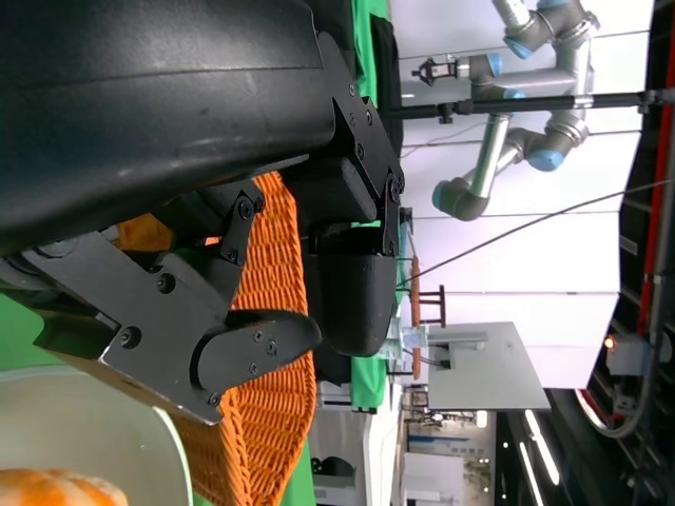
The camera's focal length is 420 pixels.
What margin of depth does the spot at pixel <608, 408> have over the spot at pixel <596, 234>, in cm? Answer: 269.0
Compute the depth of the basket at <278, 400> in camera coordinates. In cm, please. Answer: 45.9
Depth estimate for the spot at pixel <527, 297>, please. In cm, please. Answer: 204.4
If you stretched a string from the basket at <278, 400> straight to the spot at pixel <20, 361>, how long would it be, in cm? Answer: 27.4
